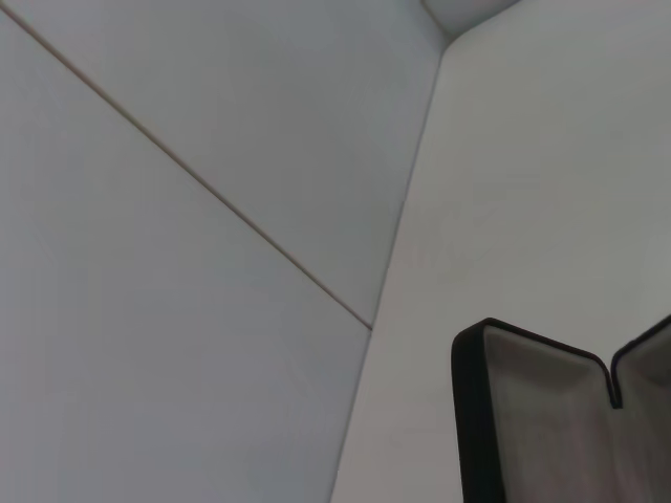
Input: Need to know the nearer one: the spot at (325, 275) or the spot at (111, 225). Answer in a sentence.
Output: The spot at (111, 225) is in front.
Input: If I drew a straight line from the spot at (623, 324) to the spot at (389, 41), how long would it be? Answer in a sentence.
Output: I get 35.1 cm.
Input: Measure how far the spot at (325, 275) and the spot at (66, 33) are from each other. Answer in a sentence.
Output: I get 21.2 cm.
